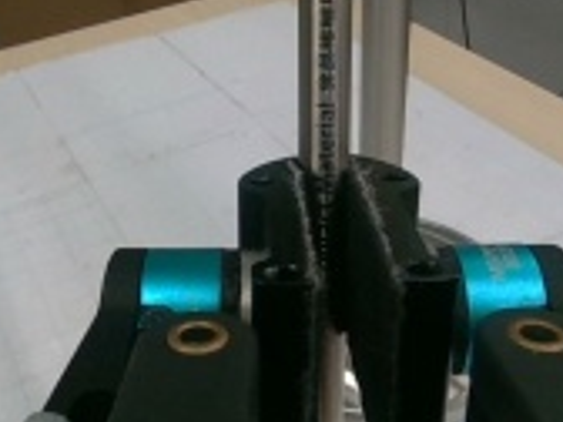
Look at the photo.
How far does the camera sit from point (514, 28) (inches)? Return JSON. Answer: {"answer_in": 85.9}
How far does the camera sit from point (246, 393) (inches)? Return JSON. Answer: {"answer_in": 2.4}
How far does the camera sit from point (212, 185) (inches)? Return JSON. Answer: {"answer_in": 17.7}
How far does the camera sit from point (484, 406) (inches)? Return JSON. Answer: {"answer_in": 2.7}
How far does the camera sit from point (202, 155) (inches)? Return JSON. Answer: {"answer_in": 18.9}
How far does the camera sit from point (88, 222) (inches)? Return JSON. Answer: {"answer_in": 16.8}
